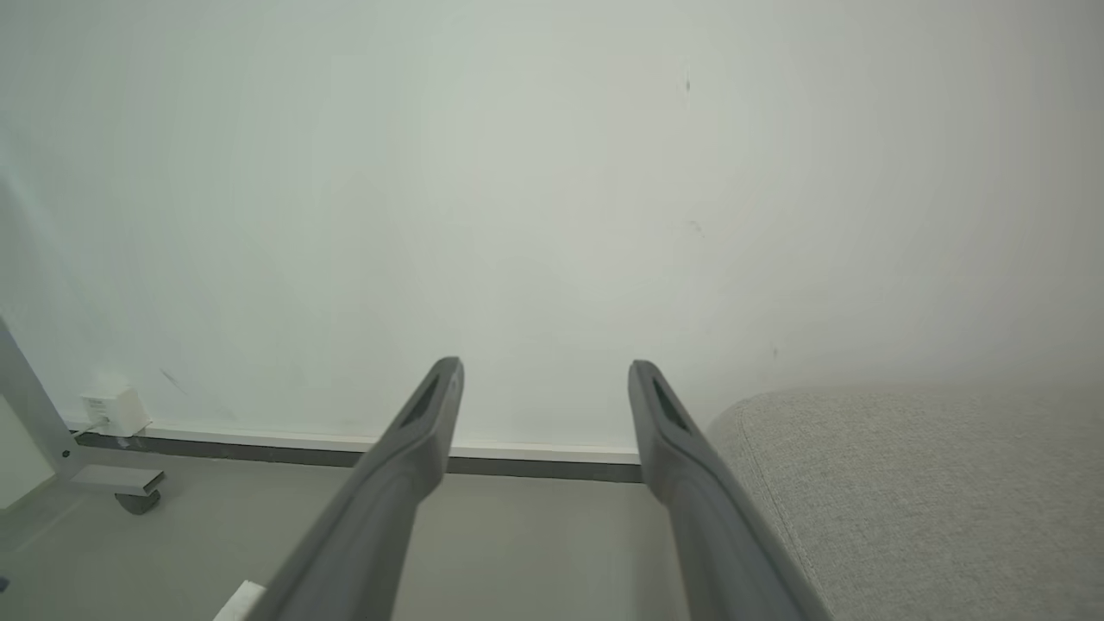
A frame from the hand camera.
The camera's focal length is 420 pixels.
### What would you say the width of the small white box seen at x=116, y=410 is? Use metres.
0.095 m

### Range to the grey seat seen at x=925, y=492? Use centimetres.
24.1 cm

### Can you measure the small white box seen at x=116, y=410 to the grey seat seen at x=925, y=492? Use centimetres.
115.6 cm

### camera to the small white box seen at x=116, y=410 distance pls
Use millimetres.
756 mm

